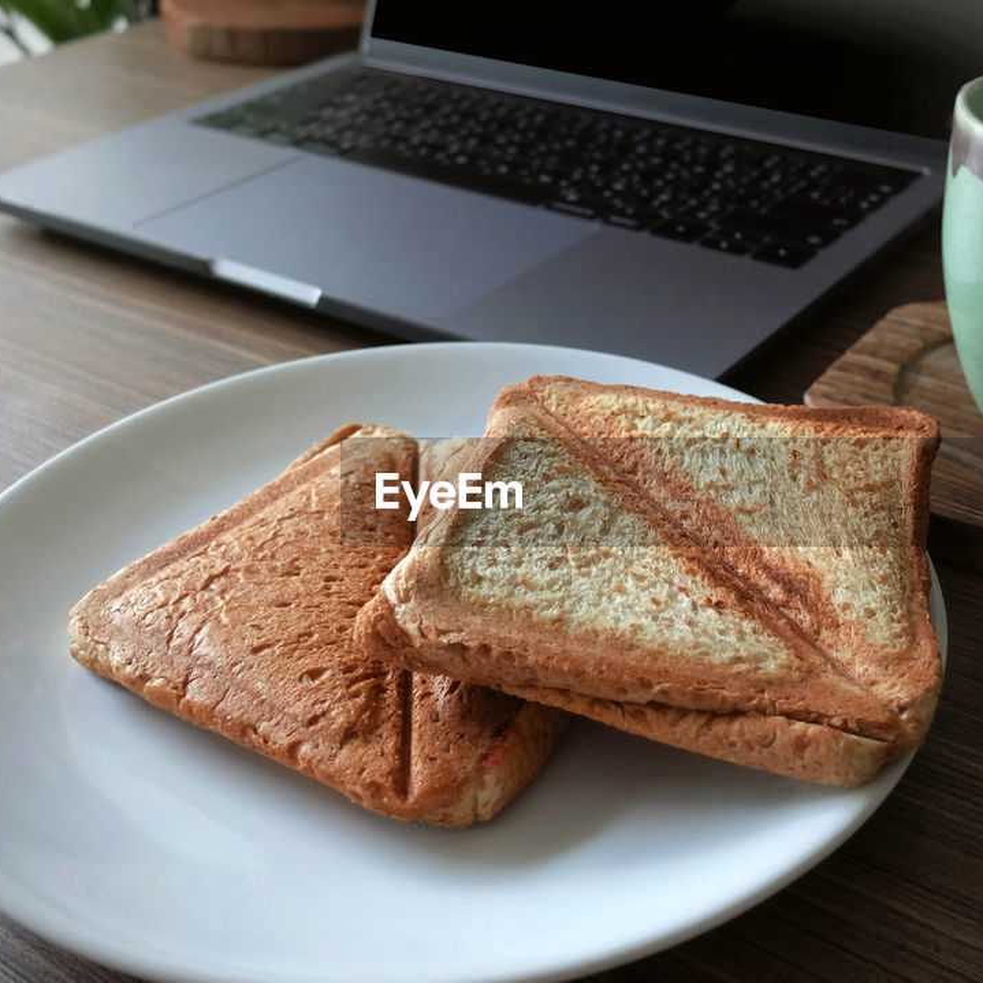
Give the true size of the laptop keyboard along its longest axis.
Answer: 247 mm
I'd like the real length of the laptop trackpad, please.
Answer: 153 mm
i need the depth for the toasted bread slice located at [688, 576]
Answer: 312 mm
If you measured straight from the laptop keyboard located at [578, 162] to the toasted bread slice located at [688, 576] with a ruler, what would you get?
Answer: 273 mm
